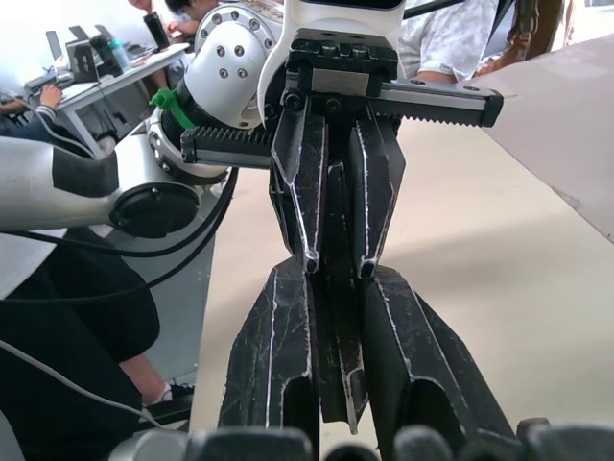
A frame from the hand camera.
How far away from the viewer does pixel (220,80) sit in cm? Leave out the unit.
22.0
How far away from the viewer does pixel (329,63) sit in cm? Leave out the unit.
11.8
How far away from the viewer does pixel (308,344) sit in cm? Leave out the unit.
6.2
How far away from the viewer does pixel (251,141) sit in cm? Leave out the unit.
16.7
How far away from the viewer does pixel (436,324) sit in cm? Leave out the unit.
6.9
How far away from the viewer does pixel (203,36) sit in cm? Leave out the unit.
21.2
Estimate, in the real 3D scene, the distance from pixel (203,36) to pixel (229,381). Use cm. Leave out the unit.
20.7
